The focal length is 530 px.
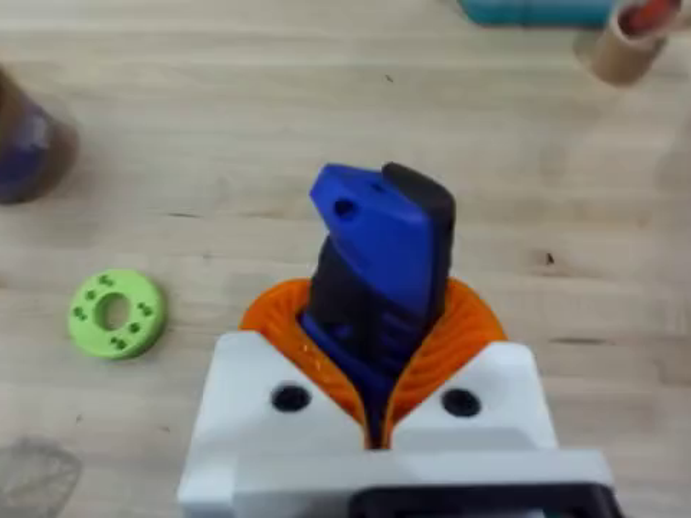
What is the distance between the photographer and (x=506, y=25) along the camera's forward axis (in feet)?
1.855

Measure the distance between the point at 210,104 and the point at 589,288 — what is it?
434mm

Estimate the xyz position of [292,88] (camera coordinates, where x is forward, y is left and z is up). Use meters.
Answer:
(0.573, 0.057, 0.186)

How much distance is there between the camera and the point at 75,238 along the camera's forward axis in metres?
0.554

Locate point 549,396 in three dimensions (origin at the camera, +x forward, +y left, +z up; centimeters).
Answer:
(46.5, -18.1, -12.2)

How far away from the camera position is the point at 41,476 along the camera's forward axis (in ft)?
1.609

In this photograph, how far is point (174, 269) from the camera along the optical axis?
20.99 inches

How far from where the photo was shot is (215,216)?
544 mm

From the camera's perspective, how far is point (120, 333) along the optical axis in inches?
19.70

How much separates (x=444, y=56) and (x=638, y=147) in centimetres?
22.0

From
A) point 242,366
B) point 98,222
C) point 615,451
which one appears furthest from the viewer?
point 98,222

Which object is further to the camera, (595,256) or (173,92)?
(173,92)

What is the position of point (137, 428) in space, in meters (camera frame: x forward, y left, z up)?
(0.494, 0.192, -0.156)

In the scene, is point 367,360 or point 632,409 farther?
point 632,409

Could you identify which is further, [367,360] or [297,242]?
[297,242]

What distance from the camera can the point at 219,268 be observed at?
52.8 cm

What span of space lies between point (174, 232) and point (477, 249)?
305 mm

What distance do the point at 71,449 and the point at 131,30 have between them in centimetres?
45.9

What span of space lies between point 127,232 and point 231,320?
0.487 feet

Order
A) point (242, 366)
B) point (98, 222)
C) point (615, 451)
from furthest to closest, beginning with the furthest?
point (98, 222) > point (615, 451) > point (242, 366)

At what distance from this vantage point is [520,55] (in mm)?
554

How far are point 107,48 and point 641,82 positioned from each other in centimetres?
59.1

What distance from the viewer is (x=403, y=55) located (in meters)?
0.569
